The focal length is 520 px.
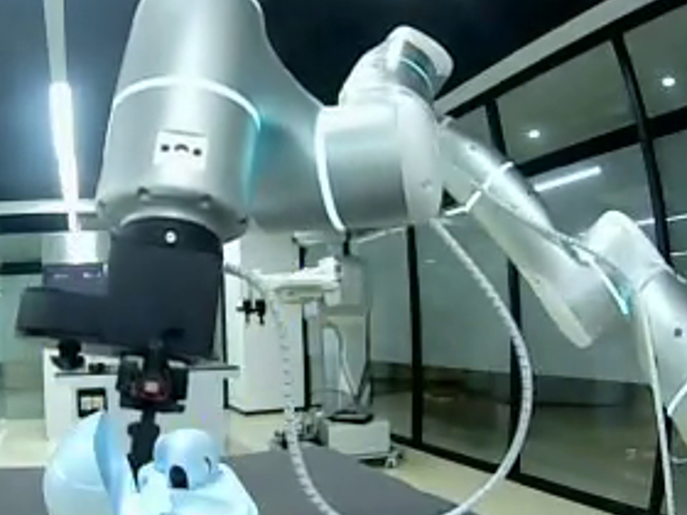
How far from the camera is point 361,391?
337.4cm

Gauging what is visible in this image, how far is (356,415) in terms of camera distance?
316.6 centimetres

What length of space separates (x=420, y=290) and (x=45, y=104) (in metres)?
2.918

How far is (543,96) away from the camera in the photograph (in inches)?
107.59

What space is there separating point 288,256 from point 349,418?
6.627ft

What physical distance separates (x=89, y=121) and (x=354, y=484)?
11.522 feet

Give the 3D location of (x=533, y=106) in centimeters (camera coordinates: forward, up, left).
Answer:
(280.7, 89.6, -114.0)

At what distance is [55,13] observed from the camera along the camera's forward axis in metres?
1.980

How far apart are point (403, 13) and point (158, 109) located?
2.812 metres

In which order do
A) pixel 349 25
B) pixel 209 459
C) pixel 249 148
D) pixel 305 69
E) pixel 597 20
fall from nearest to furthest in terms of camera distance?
pixel 209 459, pixel 249 148, pixel 597 20, pixel 349 25, pixel 305 69

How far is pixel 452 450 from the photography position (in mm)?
3212

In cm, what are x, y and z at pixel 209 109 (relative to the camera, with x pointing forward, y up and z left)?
(29.4, 9.1, 7.5)

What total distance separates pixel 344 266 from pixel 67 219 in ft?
9.066

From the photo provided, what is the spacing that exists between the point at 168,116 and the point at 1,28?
2.773 meters

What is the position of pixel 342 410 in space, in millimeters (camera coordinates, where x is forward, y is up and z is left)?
(3331, -1006, -10)

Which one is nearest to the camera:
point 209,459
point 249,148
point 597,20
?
point 209,459

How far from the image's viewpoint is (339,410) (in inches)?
131.13

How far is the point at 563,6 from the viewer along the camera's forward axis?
252.1 centimetres

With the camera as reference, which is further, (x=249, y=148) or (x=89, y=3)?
(x=89, y=3)

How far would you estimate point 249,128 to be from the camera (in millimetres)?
317

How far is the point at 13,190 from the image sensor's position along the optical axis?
3925 mm

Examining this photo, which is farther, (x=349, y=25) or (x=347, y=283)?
(x=347, y=283)

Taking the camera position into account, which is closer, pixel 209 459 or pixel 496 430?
pixel 209 459
